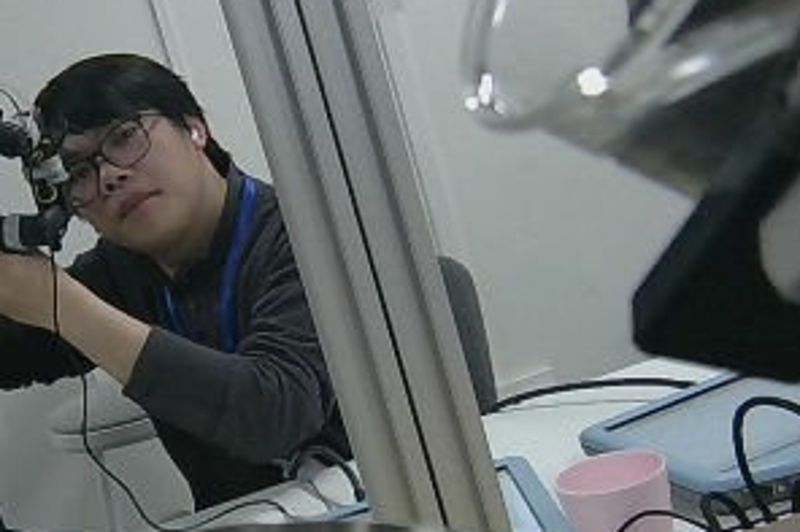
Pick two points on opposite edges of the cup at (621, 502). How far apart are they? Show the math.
Physical size ≈ 6.8 cm
Endpoints: (565, 512), (668, 494)
Size in pixels = √((668 - 565)² + (512 - 494)²) = 105 px
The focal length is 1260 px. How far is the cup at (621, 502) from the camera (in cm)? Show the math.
Distance = focal length × physical size / size in pixels = 1260 × 6.8 / 105 = 81.6 cm
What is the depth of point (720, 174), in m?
0.14
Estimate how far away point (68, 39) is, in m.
2.42
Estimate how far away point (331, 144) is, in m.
0.58
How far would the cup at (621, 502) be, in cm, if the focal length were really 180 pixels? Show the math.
Distance = focal length × physical size / size in pixels = 180 × 6.8 / 105 = 11.7 cm
